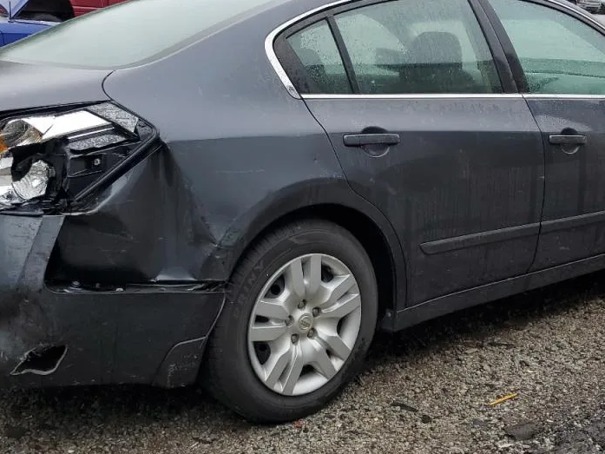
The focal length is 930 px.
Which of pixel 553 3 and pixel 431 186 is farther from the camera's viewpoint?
pixel 553 3

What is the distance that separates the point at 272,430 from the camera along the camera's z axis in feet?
10.4

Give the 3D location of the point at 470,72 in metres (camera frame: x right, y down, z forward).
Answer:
(0.67, -0.62, 3.66)

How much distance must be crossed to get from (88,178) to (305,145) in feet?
2.41

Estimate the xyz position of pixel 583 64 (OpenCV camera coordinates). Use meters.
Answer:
(1.28, -0.74, 4.16)

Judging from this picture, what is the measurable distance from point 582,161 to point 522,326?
30.9 inches

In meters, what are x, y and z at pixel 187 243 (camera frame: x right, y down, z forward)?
(-0.35, 0.05, 2.80)

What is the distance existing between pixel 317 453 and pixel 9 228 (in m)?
1.20

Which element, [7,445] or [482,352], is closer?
[7,445]

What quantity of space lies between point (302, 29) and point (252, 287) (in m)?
0.97

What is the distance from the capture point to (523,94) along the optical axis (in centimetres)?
379

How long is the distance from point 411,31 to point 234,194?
115 cm

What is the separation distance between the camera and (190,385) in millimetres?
3407

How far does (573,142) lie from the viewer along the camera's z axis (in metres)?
3.88

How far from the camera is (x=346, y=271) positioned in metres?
3.20

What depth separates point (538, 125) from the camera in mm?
3760

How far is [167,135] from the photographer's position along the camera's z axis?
109 inches

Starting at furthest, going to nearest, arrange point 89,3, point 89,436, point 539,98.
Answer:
point 89,3 → point 539,98 → point 89,436

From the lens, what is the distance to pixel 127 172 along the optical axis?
8.88 ft

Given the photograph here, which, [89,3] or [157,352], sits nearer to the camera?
[157,352]

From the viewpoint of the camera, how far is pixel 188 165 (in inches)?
110

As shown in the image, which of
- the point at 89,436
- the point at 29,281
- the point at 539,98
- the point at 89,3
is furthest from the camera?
the point at 89,3

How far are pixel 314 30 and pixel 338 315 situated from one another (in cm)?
102
